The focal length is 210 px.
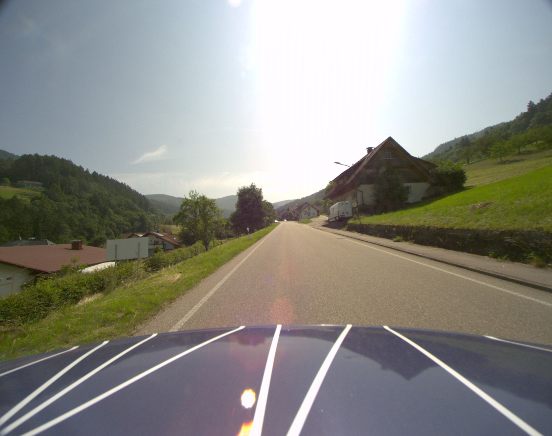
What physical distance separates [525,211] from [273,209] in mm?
55994

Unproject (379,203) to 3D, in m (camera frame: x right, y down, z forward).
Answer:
(14.74, -2.01, 29.27)

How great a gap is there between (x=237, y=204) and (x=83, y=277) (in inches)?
1311

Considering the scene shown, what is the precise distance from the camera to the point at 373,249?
10.6 m

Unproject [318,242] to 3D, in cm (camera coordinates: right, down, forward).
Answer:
(307, 175, 1482)

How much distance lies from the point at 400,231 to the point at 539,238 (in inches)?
255

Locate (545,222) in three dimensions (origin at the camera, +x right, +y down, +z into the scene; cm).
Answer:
(741, 12, 555)

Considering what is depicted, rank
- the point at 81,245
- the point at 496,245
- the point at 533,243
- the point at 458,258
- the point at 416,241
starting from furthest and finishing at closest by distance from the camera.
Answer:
the point at 81,245
the point at 416,241
the point at 458,258
the point at 496,245
the point at 533,243

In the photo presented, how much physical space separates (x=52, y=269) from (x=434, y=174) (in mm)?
51112

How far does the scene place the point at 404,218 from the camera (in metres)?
12.7

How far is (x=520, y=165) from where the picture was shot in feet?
158

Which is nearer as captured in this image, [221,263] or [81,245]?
[221,263]

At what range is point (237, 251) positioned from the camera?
11.2 meters

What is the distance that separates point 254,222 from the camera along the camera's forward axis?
43036mm

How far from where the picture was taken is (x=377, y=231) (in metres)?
14.6

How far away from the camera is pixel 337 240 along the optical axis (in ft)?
51.0

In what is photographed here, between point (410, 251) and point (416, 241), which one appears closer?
point (410, 251)

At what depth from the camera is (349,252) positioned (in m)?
10.1

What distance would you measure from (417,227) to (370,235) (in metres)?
5.50

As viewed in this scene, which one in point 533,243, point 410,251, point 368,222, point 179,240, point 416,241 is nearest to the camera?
point 533,243

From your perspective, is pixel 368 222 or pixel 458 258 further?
pixel 368 222

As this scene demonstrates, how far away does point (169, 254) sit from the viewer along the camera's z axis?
27065 millimetres

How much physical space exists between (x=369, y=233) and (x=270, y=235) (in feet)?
34.3
